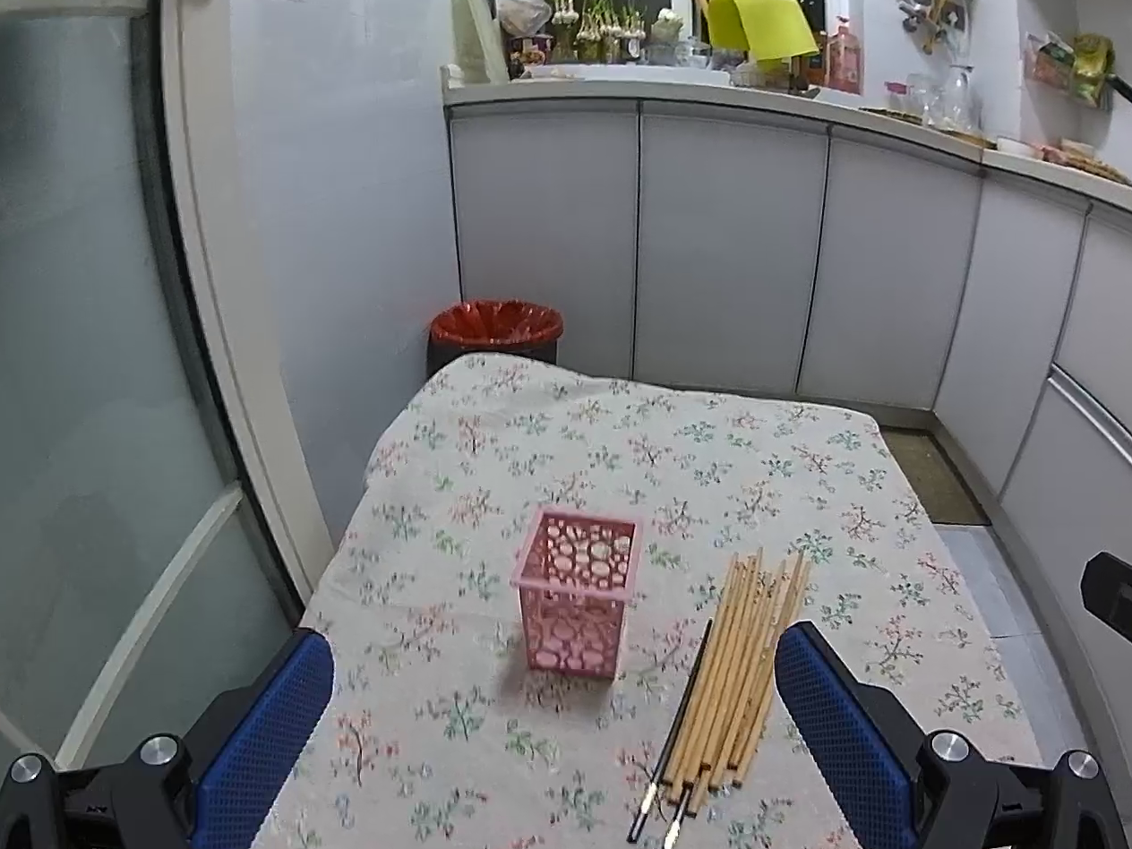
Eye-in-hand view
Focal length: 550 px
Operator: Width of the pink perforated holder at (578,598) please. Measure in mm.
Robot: Looks like 70 millimetres.
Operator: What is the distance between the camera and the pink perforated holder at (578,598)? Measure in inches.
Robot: I'd say 13.4 inches.
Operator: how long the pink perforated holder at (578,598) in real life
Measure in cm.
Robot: Looks like 12.1 centimetres.
